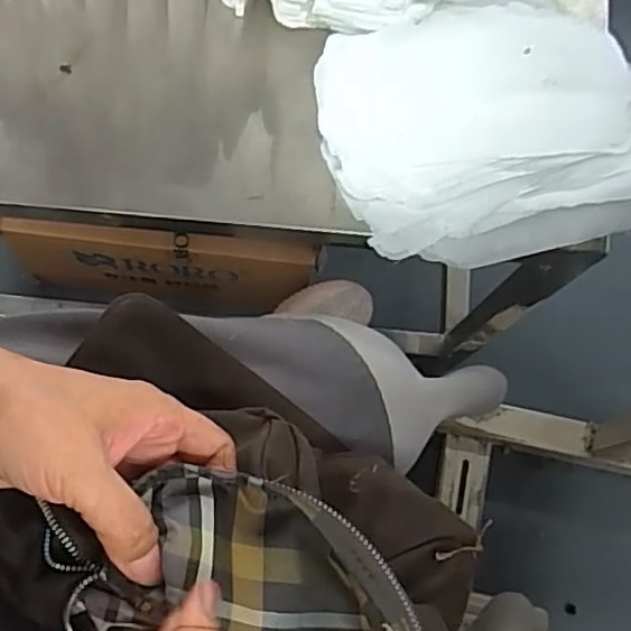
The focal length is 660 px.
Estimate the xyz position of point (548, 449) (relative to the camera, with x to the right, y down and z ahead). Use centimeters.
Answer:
(31.7, 18.9, 94.7)

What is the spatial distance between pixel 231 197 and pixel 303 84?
125mm

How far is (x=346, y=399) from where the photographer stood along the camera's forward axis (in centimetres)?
42.0

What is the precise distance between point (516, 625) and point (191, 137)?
0.493 meters

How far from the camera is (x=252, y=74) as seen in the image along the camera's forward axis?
0.624 m

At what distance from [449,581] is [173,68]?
1.636ft

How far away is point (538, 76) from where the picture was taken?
587 millimetres

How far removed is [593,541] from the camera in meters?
0.948

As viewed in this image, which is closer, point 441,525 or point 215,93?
point 441,525

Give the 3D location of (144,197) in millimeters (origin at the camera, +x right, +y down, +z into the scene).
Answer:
(-144, -96, 556)

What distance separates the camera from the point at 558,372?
3.750ft

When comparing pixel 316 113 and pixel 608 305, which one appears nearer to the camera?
pixel 316 113

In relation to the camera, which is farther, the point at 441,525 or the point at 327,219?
the point at 327,219

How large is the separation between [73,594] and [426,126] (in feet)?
1.478

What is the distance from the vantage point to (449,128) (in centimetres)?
57.1

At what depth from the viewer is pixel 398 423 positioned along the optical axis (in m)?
0.433

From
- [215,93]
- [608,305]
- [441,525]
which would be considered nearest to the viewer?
[441,525]

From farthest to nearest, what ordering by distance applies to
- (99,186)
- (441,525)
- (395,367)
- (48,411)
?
(99,186), (395,367), (441,525), (48,411)

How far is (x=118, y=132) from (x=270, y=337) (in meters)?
0.271

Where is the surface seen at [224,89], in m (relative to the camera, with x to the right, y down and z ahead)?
(-0.084, -0.198, 0.616)

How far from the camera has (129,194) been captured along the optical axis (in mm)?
554

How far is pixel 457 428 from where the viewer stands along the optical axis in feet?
3.148

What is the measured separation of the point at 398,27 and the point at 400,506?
1.345 feet
